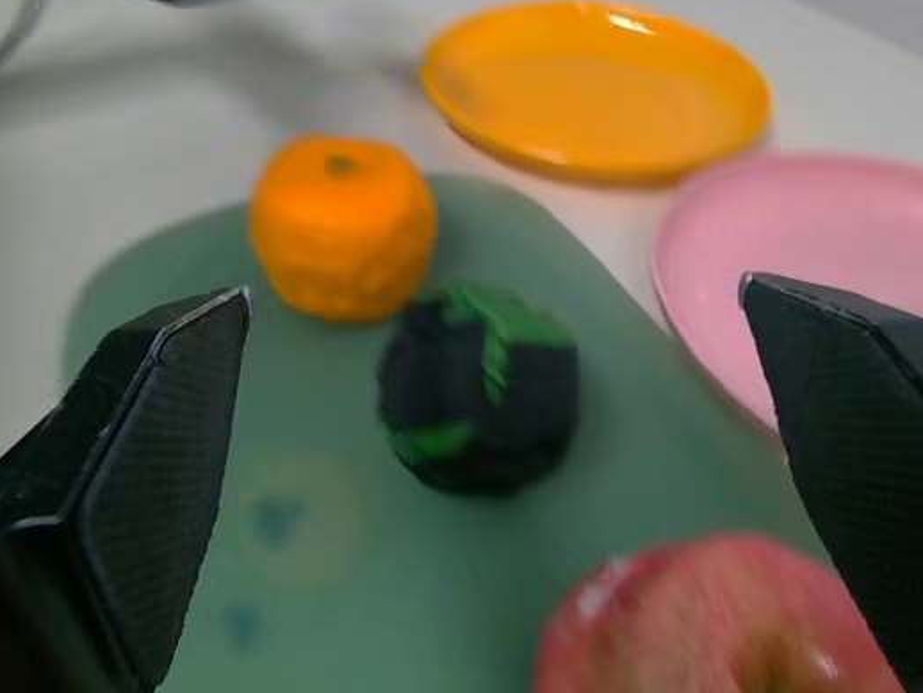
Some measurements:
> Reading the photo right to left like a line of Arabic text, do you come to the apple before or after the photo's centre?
before
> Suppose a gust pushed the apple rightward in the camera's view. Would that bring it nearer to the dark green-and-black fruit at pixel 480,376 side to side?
no
